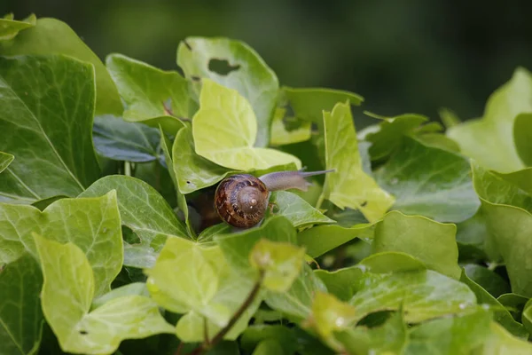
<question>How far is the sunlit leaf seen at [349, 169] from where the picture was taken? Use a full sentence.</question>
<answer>The sunlit leaf seen at [349, 169] lies at roughly 52.9 cm from the camera.</answer>
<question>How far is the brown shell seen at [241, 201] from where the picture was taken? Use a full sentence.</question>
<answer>The brown shell seen at [241, 201] lies at roughly 45.6 cm from the camera.</answer>
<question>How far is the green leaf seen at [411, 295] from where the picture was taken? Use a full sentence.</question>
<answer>The green leaf seen at [411, 295] lies at roughly 43.2 cm from the camera.</answer>
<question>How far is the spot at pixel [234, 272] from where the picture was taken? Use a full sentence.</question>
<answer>The spot at pixel [234, 272] lies at roughly 40.8 cm from the camera.</answer>
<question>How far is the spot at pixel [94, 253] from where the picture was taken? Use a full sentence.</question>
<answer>The spot at pixel [94, 253] lies at roughly 43.9 cm from the camera.</answer>
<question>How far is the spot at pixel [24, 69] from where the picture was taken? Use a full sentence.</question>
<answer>The spot at pixel [24, 69] lies at roughly 50.8 cm from the camera.</answer>
